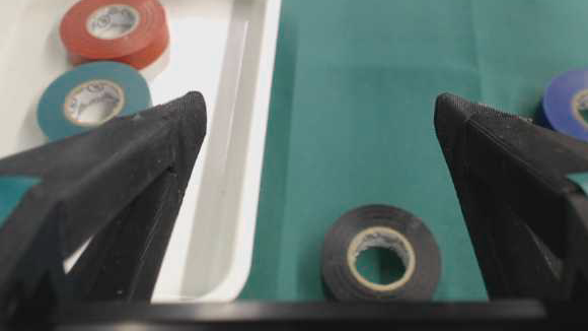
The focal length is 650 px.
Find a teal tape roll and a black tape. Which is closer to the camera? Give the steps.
Teal tape roll: at (97, 91), depth ≈ 43.7 cm
Black tape: at (357, 229), depth ≈ 37.1 cm
Comparison: 37.1 < 43.7
Closer: black tape
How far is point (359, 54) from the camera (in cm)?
48.4
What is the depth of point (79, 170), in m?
0.11
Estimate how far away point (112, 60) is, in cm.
45.1
